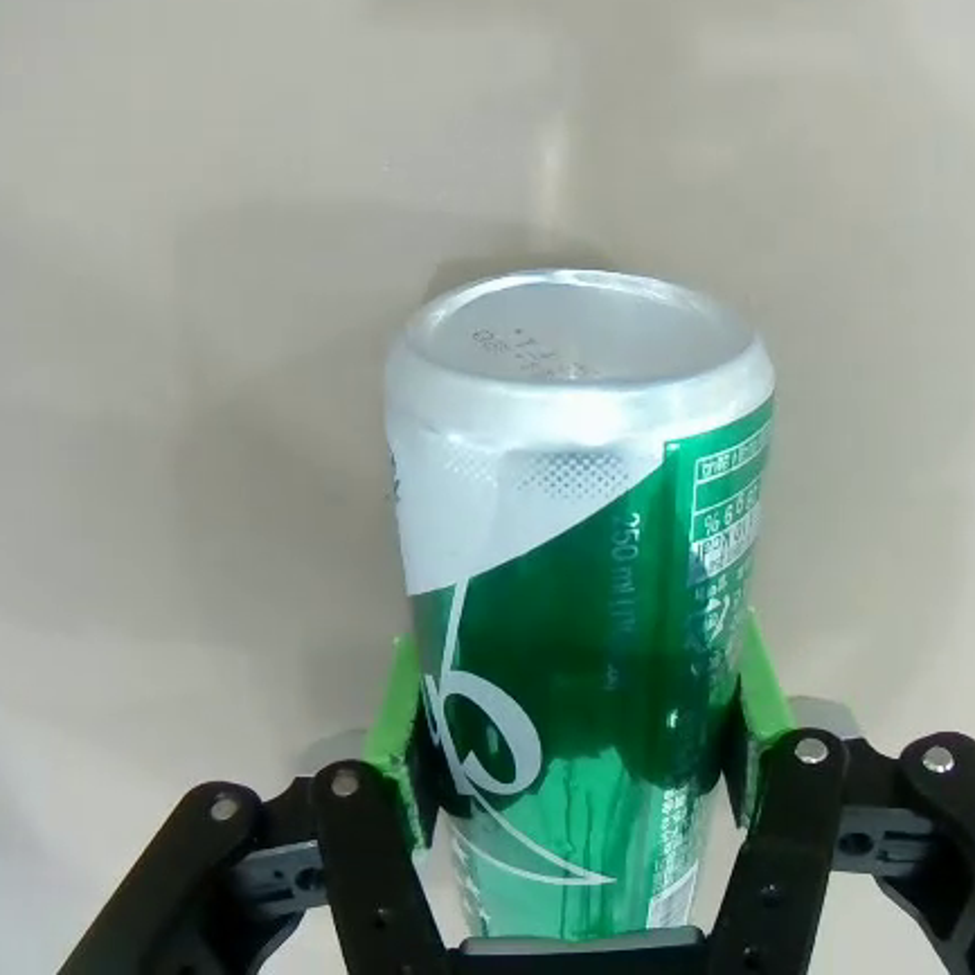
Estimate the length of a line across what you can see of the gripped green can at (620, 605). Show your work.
Physical size ≈ 4.6 cm
Opposite edges: (410, 605), (746, 605)
Apparent size = 746 - 410 = 336 px
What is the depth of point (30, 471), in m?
0.143
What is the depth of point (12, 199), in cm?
12.0
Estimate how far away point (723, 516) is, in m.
0.097
